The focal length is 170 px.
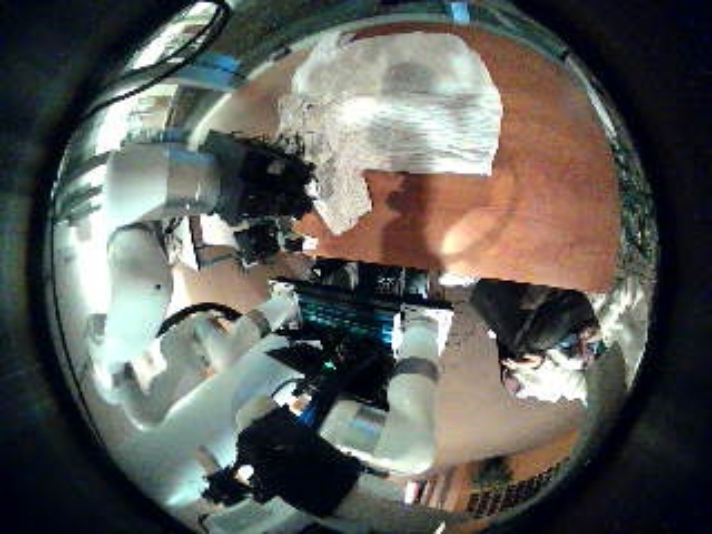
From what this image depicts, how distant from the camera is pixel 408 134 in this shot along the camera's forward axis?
23.5 cm

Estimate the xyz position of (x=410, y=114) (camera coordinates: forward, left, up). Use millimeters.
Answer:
(219, -105, 257)

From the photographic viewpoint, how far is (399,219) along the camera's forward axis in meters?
0.299

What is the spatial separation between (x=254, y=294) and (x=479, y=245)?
2162 mm

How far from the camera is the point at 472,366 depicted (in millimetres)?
1050

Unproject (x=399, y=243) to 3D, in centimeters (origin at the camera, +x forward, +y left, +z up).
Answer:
(31.2, -9.4, 3.7)

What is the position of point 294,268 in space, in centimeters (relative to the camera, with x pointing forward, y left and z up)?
(144.4, 48.8, -4.7)

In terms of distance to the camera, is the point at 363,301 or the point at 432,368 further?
the point at 363,301

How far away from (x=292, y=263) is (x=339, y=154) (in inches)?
49.89

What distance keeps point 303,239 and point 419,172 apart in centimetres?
23.7

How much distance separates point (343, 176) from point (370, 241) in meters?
0.137

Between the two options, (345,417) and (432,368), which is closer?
(345,417)

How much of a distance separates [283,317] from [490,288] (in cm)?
95.2

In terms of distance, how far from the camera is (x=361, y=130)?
10.30 inches

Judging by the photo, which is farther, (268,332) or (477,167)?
(268,332)

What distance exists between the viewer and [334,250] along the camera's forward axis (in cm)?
37.7

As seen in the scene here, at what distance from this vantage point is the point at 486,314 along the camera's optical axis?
0.610 meters

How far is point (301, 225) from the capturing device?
39.7cm

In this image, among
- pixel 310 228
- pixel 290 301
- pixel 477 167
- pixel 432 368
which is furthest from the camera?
pixel 290 301

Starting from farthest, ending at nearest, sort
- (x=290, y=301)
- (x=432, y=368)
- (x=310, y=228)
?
1. (x=290, y=301)
2. (x=310, y=228)
3. (x=432, y=368)

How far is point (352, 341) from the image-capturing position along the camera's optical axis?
20.08 inches

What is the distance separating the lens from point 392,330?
1.431 feet

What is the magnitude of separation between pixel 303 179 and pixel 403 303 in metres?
0.348
